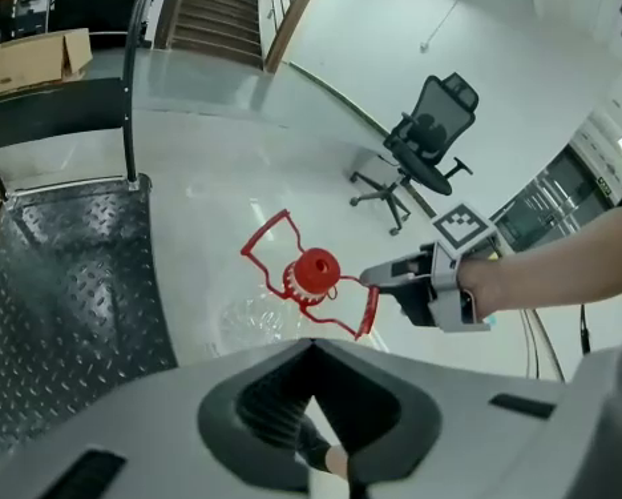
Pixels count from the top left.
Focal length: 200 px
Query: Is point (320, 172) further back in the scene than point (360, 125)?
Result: Nope.
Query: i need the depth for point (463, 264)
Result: 21 cm.
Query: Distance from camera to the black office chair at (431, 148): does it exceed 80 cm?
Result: Yep.
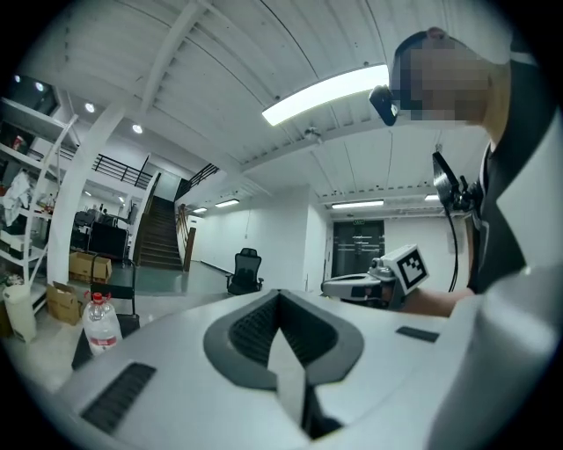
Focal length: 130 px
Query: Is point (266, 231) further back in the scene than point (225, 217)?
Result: Nope.
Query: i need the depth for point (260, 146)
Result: 208 cm.
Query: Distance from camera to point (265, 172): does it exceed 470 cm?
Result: Nope.
